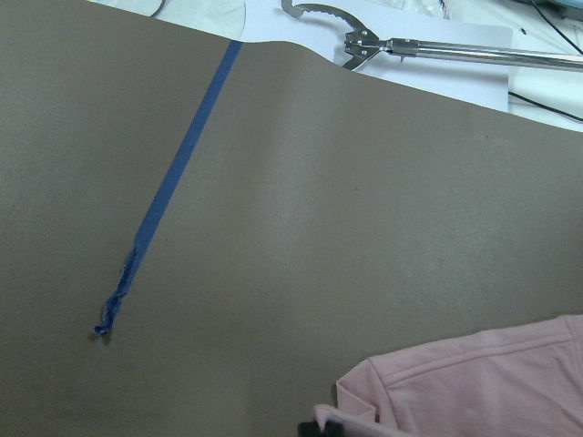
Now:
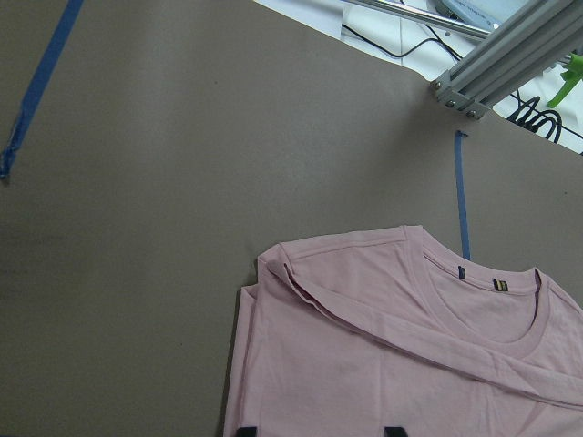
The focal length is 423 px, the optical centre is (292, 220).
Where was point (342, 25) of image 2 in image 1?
[509, 93]
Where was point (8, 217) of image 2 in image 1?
[103, 386]
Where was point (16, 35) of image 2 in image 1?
[138, 161]
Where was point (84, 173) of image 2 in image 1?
[195, 322]
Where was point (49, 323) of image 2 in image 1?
out of view
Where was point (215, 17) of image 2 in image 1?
[354, 110]
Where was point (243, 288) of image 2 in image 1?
out of view
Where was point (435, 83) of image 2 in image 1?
out of view
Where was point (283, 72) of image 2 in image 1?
[444, 165]
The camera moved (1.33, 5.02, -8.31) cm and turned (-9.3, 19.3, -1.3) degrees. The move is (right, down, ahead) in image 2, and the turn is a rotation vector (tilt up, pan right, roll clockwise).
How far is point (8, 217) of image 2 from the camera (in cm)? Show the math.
Match in image 1: (103, 386)
Lens distortion: small
With the camera's turn undone = (103, 386) rotated by (9.3, -19.3, 1.3) degrees = (-93, 334)
Parallax in y = 334 - 217 = 117 px
Pixels from centre = 334 - 220 = 114 px
Depth = (focal length × move down - pixels from centre × move ahead) / parallax = (423 × 5.02 - 114 × (-8.31)) / 117 = (2123.46 - (-947.34)) / 117 = 3070.8 / 117 = 26.2 cm
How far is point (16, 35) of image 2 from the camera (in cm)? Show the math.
Match in image 1: (138, 161)
Lens distortion: small
With the camera's turn undone = (138, 161) rotated by (9.3, -19.3, 1.3) degrees = (-64, 60)
Parallax in x = -64 - 16 = -80 px
Pixels from centre = -64 - 292 = -356 px
Depth = (focal length × move right - pixels from centre × move ahead) / parallax = (423 × 1.33 - (-356) × (-8.31)) / (-80) = (562.59 - 2958.36) / (-80) = -2395.77 / (-80) = 29.9 cm
